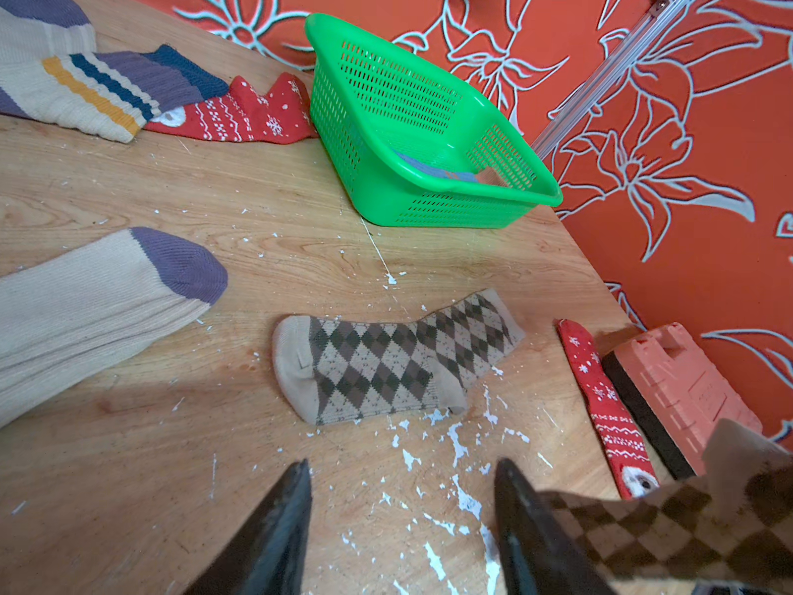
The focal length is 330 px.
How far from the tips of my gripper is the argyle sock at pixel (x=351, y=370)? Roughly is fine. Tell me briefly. My estimate: 17 centimetres.
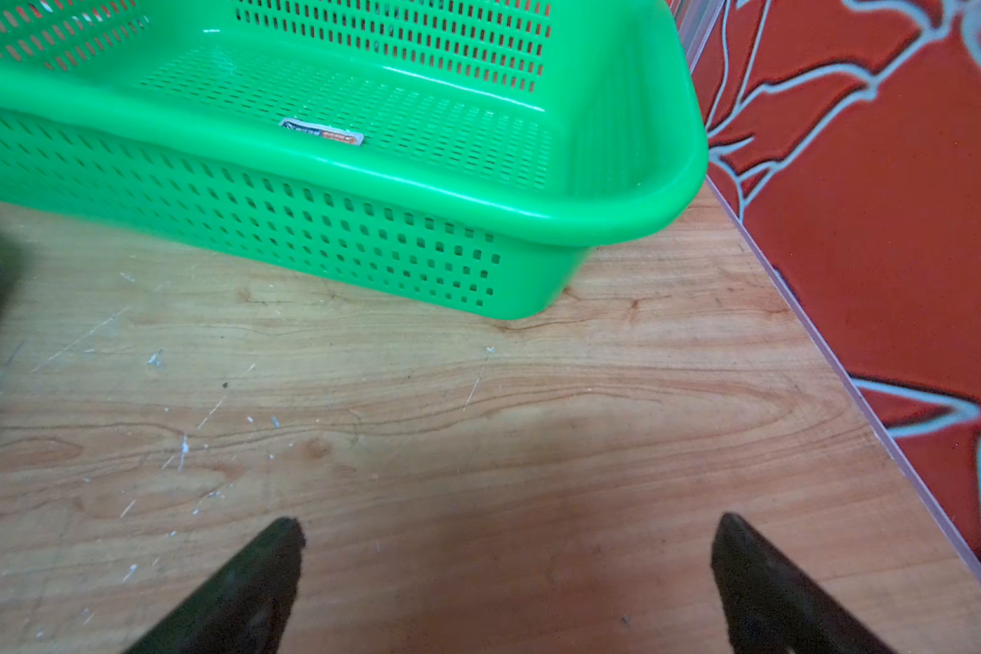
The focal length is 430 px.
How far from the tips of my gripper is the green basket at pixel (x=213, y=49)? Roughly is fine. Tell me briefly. My estimate: 40 centimetres.
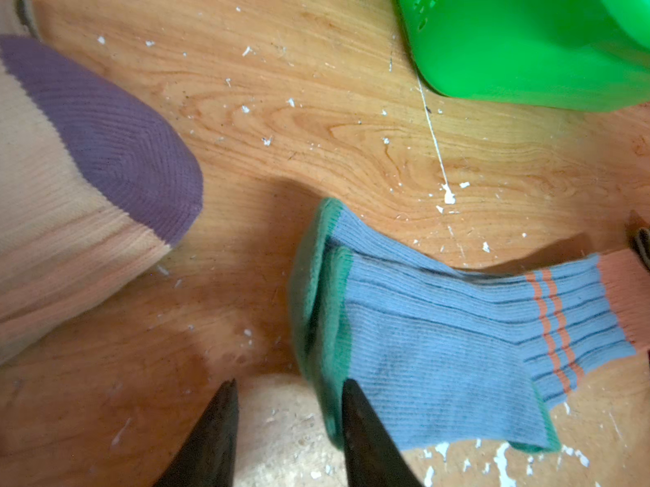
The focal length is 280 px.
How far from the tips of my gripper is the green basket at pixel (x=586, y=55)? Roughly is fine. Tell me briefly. My estimate: 22 centimetres.
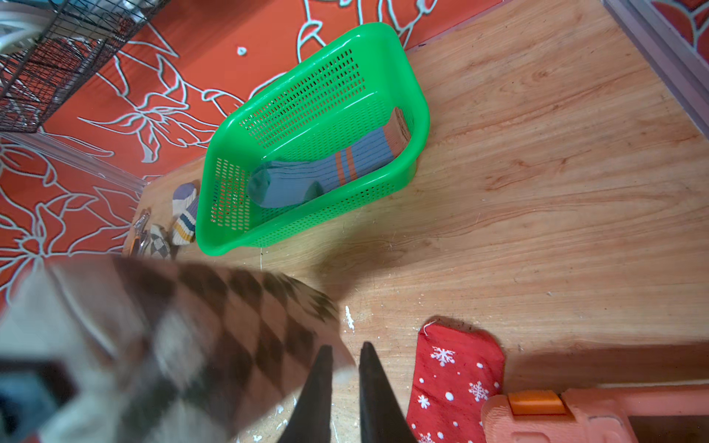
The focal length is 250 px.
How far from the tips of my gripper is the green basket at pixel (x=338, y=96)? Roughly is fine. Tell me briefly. My estimate: 44 centimetres.
